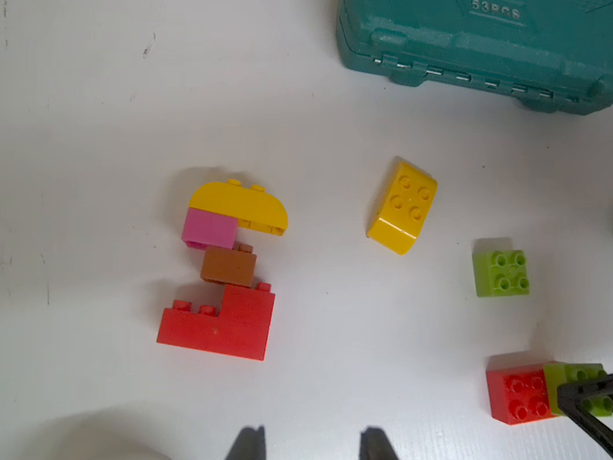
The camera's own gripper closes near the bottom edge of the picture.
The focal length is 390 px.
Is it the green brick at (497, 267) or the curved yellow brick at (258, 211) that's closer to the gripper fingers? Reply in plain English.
Of the green brick at (497, 267) and the curved yellow brick at (258, 211), the fingers are closer to the curved yellow brick.
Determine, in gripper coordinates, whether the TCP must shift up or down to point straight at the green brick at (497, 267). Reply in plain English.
In the gripper's frame, pointing straight at the green brick at (497, 267) requires the gripper to move down.
